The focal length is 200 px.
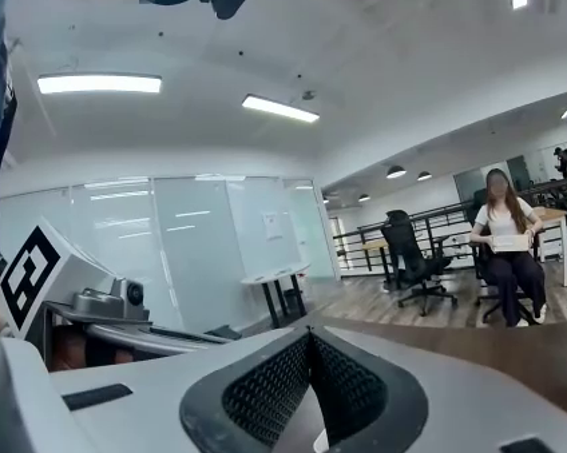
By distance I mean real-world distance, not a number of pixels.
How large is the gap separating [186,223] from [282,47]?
2790 millimetres

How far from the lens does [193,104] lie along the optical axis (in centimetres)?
275.2

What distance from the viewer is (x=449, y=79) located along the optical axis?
209.3 cm

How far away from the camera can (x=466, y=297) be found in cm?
163.4

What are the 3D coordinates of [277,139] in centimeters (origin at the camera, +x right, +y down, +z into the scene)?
(-14.7, -175.7, 393.4)

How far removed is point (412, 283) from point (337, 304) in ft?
4.335

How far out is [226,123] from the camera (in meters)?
3.314

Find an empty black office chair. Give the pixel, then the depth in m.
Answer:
(416, 257), 1.741 m

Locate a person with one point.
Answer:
(500, 213)

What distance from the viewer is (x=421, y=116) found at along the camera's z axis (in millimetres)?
2580

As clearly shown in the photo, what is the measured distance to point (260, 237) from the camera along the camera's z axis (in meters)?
3.365

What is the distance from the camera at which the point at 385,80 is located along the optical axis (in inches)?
113.67

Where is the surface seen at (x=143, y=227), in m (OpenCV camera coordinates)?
(-1.797, 0.014, 2.389)

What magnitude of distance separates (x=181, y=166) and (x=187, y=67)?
1350mm

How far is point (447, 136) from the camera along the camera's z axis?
2.422 metres

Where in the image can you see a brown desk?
(522, 365)

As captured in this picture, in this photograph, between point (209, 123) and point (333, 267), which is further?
point (333, 267)

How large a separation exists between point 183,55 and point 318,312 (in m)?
3.865

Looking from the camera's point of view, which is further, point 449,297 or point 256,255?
point 256,255

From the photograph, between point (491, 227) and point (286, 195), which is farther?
point (286, 195)
